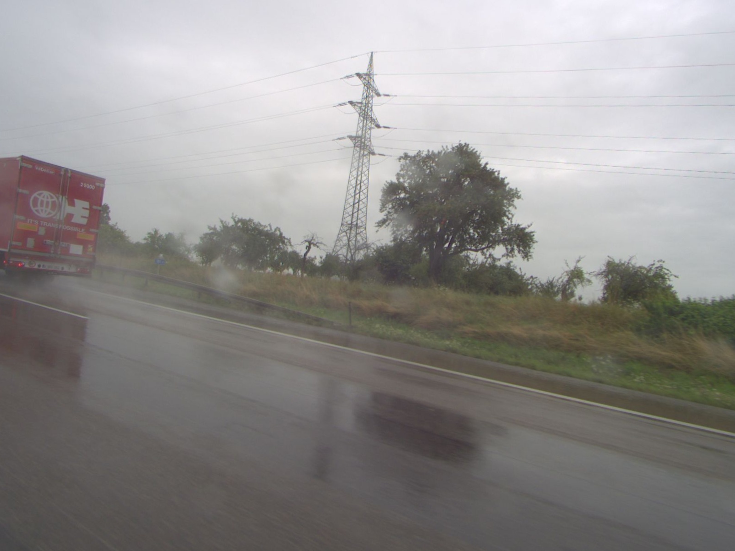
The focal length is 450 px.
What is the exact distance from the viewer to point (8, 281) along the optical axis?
12196mm

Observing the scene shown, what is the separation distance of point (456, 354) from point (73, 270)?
1260 centimetres

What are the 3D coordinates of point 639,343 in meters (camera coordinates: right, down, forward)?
(8.72, 2.11, 14.49)

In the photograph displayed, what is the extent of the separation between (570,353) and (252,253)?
1402 inches

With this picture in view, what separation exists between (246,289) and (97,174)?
29.6 feet

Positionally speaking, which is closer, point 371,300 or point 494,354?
point 494,354

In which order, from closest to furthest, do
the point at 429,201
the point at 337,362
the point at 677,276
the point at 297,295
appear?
the point at 337,362
the point at 297,295
the point at 429,201
the point at 677,276

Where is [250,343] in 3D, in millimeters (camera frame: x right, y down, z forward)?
(-2455, 1377, 9469)

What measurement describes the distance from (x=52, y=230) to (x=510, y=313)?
630 inches

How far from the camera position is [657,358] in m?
13.7

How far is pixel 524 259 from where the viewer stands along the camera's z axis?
131 ft

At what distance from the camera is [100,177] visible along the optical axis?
600 inches

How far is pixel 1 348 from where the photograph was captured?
43.8ft

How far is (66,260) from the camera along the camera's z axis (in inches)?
573

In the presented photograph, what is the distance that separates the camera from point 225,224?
42412 millimetres

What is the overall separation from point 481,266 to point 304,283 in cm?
4392

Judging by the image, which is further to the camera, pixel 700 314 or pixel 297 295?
pixel 297 295

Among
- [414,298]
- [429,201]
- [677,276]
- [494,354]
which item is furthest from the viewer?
[677,276]

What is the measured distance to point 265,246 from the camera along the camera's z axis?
43.2 metres

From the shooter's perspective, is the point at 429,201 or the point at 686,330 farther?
the point at 429,201

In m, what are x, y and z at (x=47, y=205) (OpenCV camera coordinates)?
(-9.86, -2.07, 14.03)

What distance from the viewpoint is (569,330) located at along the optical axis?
1599cm

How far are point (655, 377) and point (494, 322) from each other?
5486 millimetres
